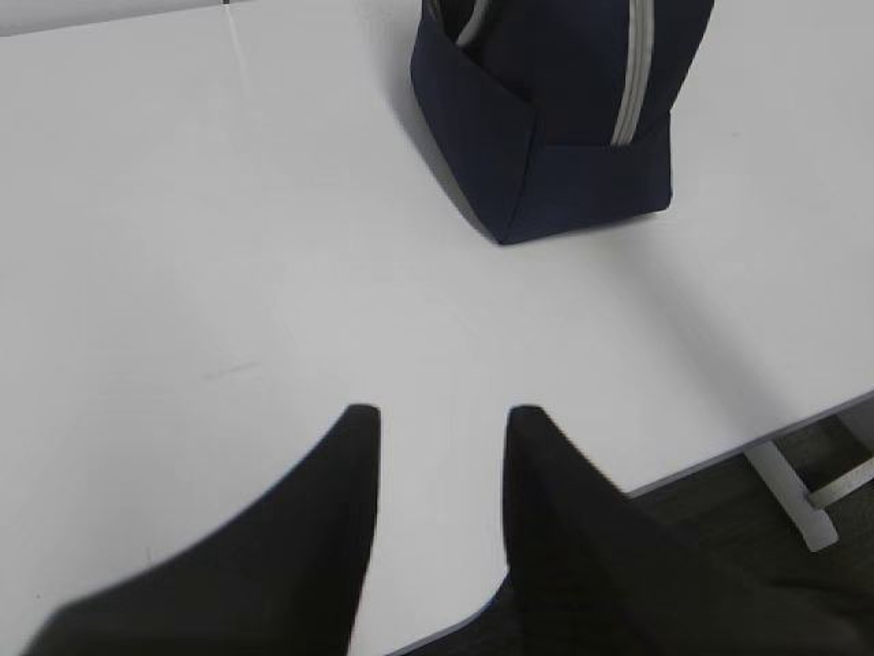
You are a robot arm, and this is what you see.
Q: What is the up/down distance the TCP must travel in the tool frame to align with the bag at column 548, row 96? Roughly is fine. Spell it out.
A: Four centimetres up.
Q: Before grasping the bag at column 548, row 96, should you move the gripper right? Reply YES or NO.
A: YES.
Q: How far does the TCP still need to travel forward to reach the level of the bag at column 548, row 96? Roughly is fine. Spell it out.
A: Thirty-three centimetres.
